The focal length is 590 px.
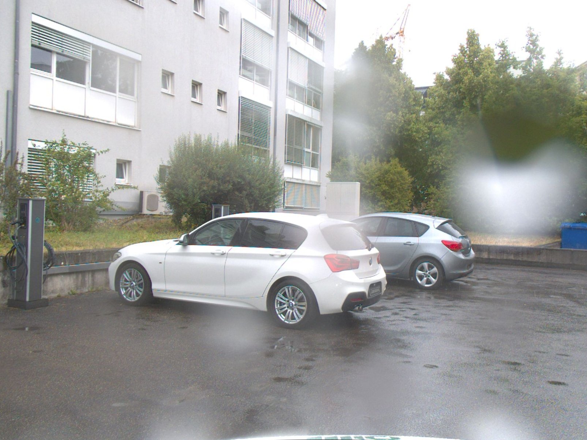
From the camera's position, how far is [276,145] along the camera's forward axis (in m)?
27.5

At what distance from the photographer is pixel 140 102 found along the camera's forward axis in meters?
19.3

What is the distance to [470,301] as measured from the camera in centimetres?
1057

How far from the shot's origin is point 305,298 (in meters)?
7.85

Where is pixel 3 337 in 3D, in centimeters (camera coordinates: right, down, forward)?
(-321, 124, 673)

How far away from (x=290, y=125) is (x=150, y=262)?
20872 mm

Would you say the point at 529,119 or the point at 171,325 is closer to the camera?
the point at 171,325

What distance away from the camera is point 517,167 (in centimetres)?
2398

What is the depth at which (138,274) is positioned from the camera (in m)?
8.93

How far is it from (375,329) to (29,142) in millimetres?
11515

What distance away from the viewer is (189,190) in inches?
600

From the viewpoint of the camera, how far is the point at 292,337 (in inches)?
300

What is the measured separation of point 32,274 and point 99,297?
1460 mm

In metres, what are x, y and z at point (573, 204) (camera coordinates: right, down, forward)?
(13.02, -0.67, 26.96)

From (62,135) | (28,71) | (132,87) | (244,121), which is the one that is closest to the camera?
(28,71)

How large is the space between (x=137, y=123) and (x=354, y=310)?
13.5 metres

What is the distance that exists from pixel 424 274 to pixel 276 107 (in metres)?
16.9

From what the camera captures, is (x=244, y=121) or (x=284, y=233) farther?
(x=244, y=121)

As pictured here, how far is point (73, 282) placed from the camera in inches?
381

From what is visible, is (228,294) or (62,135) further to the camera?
(62,135)

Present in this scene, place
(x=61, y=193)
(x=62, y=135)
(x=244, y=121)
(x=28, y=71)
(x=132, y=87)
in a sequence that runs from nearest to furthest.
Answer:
1. (x=61, y=193)
2. (x=28, y=71)
3. (x=62, y=135)
4. (x=132, y=87)
5. (x=244, y=121)

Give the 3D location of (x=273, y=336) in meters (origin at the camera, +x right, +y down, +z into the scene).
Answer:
(-0.24, 1.39, 7.42)

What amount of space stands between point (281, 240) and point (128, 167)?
40.3 ft
